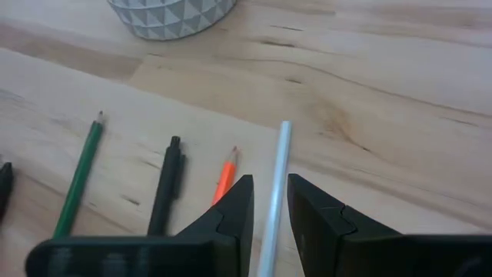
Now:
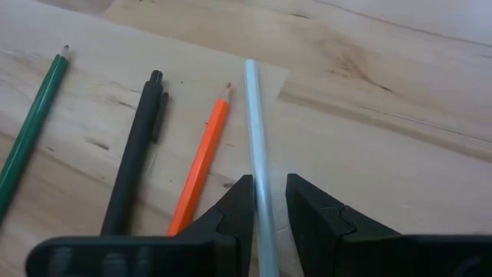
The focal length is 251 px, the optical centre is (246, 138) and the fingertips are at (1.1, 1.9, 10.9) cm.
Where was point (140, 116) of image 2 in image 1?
[164, 175]
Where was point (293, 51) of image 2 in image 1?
[288, 115]
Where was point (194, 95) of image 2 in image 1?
[207, 156]
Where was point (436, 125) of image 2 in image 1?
[407, 183]
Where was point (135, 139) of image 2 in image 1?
[161, 194]
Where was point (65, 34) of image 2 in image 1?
[99, 100]
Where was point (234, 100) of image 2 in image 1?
[239, 162]
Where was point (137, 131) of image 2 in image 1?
[163, 187]
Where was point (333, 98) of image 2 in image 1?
[321, 158]
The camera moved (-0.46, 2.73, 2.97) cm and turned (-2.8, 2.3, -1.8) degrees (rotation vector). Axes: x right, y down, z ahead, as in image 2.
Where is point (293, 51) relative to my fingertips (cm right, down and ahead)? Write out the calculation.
Same point in image 1: (288, 115)
Lens distortion: small
With the camera's turn undone = (288, 115) rotated by (2.8, -2.3, 1.8) degrees = (279, 104)
Shift in y = 104 - 51 = 53 px
Pixels from centre = 104 - 138 = -34 px
Depth = (focal length * move down - pixels from centre * move ahead) / shift = (251 * 2.73 - (-34) * 2.97) / 53 = (685.23 - (-100.98)) / 53 = 786.21 / 53 = 14.8 cm
Right of the camera = (x - centre x) * depth / focal length = (293 - 246) * 14.8 / 251 = 2.8 cm
Down from the camera = (y - centre y) * depth / focal length = (51 - 138) * 14.8 / 251 = -5.1 cm
From the fingertips = (right, down, depth) - fingertips = (2.8, -5.1, 14.8) - (1.1, 1.9, 10.9) = (1.7, -7.0, 3.9) cm
Between the fingers? no
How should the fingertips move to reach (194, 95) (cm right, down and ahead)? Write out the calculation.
Same point in image 1: (207, 156)
Lens distortion: small
With the camera's turn undone = (207, 156) rotated by (2.8, -2.3, 1.8) degrees = (196, 142)
Shift in y = 142 - 95 = 47 px
Pixels from centre = 142 - 138 = 4 px
Depth = (focal length * move down - pixels from centre * move ahead) / shift = (251 * 2.73 - 4 * 2.97) / 47 = (685.23 - 11.88) / 47 = 673.35 / 47 = 14.3 cm
Right of the camera = (x - centre x) * depth / focal length = (194 - 246) * 14.3 / 251 = -3.0 cm
Down from the camera = (y - centre y) * depth / focal length = (95 - 138) * 14.3 / 251 = -2.4 cm
From the fingertips = (right, down, depth) - fingertips = (-3.0, -2.4, 14.3) - (1.1, 1.9, 10.9) = (-4.1, -4.3, 3.4) cm
Between the fingers? no
